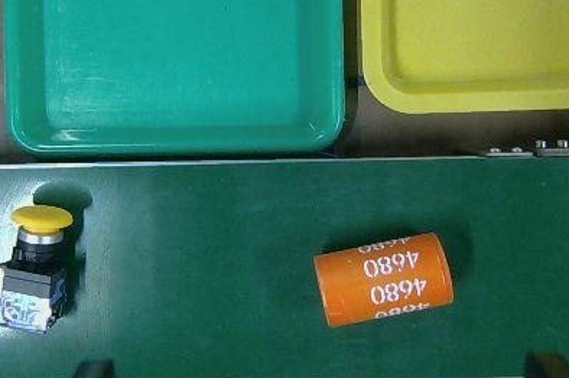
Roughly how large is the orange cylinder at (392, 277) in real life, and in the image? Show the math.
Actual size: about 8.3 cm
Endpoints: (321, 293), (447, 266)
Size in the image = sqrt((447 - 321)^2 + (293 - 266)^2) = 129 px
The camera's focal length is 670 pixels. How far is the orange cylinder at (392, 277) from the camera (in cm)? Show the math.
Distance from the camera = focal length * actual size / size in the image = 670 * 8.3 / 129 = 43.1 cm
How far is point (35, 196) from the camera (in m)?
0.459
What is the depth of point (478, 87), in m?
0.507
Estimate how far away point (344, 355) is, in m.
0.456
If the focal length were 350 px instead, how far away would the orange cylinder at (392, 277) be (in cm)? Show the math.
Distance from the camera = focal length * actual size / size in the image = 350 * 8.3 / 129 = 22.5 cm
